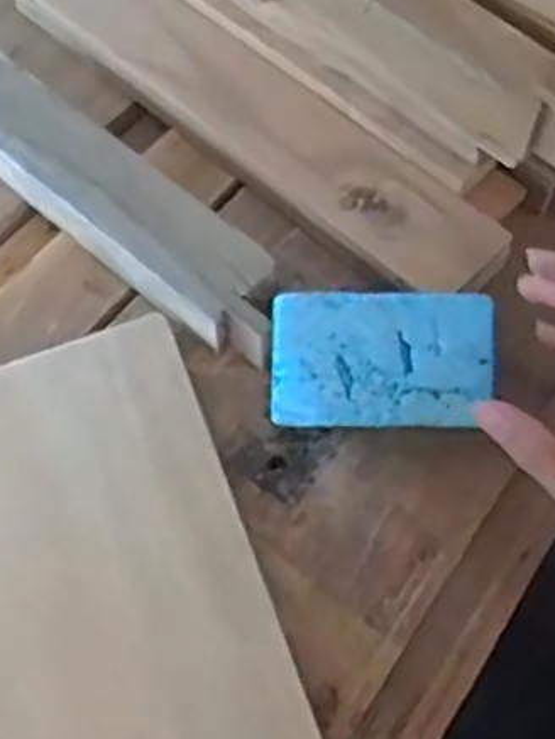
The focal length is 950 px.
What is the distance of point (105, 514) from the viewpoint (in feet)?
1.40

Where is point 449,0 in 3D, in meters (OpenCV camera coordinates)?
(0.083, -0.178, 0.440)

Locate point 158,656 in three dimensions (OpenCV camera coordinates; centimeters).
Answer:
(-4.6, 11.2, 39.3)

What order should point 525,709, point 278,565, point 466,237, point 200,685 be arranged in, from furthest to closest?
point 525,709 → point 466,237 → point 278,565 → point 200,685

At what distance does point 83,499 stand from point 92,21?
28.4 centimetres

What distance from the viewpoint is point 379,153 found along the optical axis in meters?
0.50

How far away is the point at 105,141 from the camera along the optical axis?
491 mm

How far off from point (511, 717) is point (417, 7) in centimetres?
41.7

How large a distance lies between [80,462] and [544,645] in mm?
331

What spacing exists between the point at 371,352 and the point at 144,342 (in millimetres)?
111

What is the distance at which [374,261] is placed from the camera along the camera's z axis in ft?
1.55

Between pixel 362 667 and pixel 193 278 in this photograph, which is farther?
pixel 193 278

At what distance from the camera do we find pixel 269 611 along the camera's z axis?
1.326ft

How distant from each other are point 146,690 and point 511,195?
30.1 centimetres

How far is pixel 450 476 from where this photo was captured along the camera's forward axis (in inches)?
17.23

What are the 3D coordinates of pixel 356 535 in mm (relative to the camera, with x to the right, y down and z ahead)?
(35, 73, 431)

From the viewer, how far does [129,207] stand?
475 millimetres

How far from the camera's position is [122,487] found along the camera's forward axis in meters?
0.43

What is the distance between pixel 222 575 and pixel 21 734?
0.306ft

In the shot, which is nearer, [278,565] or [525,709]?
[278,565]

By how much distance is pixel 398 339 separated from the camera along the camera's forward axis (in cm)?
43.1

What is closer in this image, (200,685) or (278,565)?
(200,685)

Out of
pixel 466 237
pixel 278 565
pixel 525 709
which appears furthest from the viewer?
pixel 525 709
